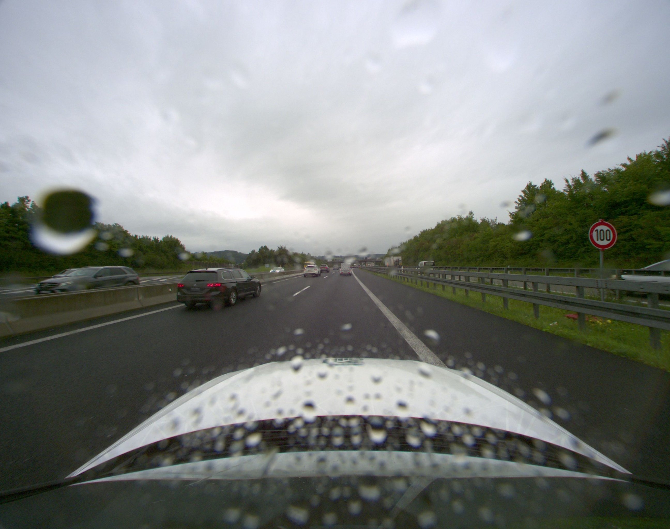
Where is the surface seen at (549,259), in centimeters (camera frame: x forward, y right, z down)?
(2774, 2323, -39)

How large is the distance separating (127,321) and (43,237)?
50.2 m

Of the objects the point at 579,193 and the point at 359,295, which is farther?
the point at 579,193

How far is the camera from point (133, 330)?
19.9ft

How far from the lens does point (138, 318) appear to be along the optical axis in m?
7.54

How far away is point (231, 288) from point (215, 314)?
172 centimetres

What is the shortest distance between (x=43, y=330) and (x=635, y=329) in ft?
46.3

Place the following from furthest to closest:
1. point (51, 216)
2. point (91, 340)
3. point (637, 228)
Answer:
1. point (51, 216)
2. point (637, 228)
3. point (91, 340)

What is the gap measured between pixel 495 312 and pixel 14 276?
177ft

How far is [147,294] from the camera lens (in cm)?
965

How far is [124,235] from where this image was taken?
182 feet

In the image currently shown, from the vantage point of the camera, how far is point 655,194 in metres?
19.7

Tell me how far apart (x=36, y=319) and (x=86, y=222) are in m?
63.8

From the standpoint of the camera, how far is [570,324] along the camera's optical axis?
6.02 metres

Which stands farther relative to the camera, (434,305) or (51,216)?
(51,216)

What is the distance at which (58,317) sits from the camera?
6.52 m

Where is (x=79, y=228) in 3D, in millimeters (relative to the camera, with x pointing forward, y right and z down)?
(46931, -48744, -6404)

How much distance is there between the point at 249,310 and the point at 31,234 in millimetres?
51365

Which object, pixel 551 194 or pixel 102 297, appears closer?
pixel 102 297

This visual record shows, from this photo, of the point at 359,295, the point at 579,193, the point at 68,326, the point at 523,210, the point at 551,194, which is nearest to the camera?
the point at 68,326

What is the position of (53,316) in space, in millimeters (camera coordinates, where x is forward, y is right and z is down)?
(6471, -7378, 1368)

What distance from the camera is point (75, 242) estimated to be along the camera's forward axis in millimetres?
45364

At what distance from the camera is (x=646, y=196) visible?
21.0 m
